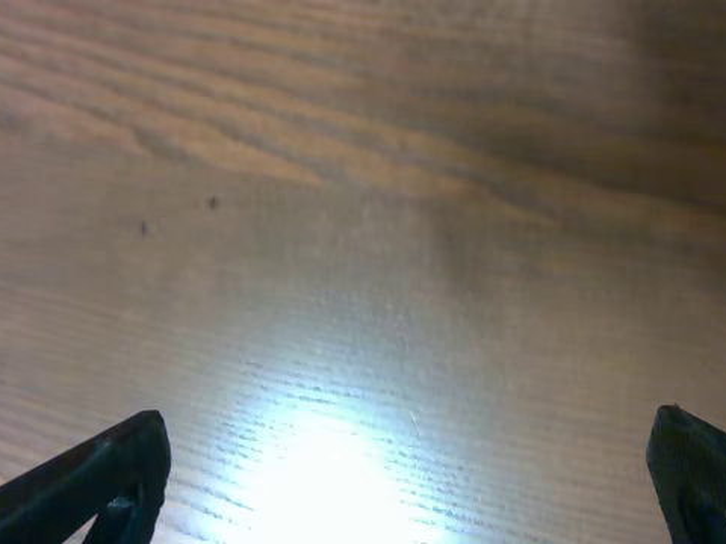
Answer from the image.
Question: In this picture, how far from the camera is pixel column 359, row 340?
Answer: It's 8.9 inches away.

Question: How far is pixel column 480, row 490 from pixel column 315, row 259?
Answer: They're about 5.0 inches apart.

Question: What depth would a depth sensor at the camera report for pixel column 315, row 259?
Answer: Around 9.2 inches.

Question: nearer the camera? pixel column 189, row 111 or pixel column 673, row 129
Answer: Closer: pixel column 673, row 129

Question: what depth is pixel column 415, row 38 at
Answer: I'd estimate 9.0 inches.

